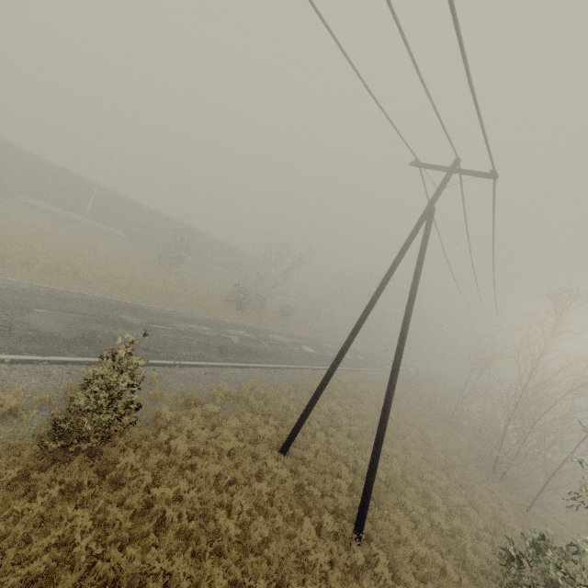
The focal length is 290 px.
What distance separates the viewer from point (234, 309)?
30.0 m

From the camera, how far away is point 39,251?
19.7 metres

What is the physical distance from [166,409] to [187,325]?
31.3 ft

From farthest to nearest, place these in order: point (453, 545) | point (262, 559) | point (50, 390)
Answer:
point (453, 545) → point (50, 390) → point (262, 559)

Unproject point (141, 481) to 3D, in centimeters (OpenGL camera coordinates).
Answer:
(-392, -481, -753)

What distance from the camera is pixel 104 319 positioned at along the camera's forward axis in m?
14.5

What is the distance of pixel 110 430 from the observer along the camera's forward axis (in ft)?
26.3

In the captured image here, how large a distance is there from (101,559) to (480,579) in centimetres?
1135

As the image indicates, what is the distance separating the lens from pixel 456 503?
13.6 metres

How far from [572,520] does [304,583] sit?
2156 centimetres

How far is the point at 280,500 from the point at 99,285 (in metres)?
17.9

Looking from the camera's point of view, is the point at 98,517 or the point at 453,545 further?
the point at 453,545

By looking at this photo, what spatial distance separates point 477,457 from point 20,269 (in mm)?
31739

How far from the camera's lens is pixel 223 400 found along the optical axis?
492 inches

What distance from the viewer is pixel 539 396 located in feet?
61.7

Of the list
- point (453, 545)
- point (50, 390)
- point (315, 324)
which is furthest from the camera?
point (315, 324)

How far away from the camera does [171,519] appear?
23.2ft

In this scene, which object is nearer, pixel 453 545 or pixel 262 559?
pixel 262 559

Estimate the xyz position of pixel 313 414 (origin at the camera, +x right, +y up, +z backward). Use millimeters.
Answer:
(1031, -6309, -15352)

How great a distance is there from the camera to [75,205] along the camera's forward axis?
101ft

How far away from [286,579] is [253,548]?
3.66ft
